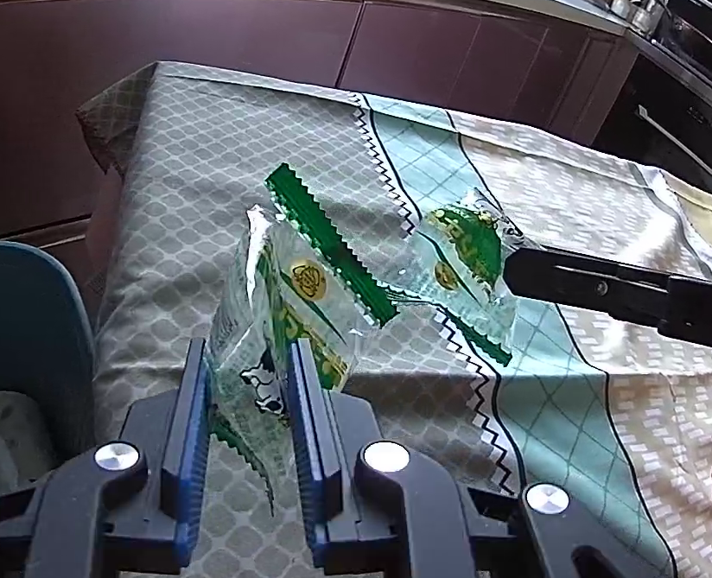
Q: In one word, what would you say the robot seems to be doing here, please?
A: Grasping
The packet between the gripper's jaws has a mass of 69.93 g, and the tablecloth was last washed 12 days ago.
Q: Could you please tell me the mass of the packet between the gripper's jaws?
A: 69.93 g
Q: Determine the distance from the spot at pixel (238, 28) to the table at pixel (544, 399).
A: 524 millimeters
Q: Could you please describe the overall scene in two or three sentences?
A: Two clear plastic packets with green edges and green and yellow printing lie on a patterned cloth covering a table. A dark gripper reaches in from the bottom with its jaws around one packet, while another dark tool reaches in from the right by the other packet. Dark reddish-brown cabinets stand in the background, and part of a blue container is at the left edge.
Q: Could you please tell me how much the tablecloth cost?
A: The photo can't show that.
